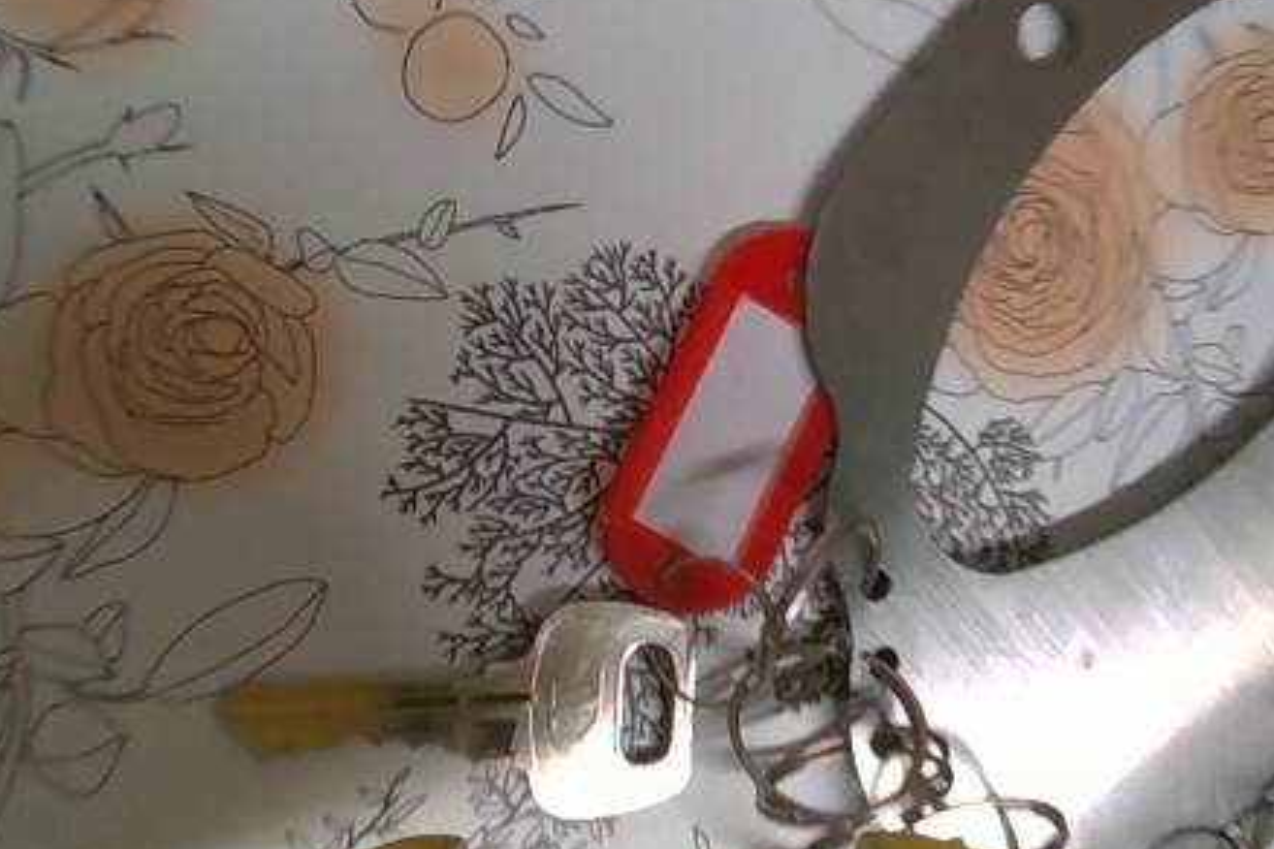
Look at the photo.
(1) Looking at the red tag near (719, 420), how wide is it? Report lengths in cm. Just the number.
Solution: 2.4
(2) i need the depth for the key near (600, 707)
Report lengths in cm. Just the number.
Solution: 13.2
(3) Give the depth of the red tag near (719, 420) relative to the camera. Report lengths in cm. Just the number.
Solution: 13.6
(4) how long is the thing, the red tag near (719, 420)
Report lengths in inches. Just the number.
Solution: 1.6
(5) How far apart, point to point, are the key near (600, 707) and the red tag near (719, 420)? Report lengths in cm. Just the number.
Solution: 3.7
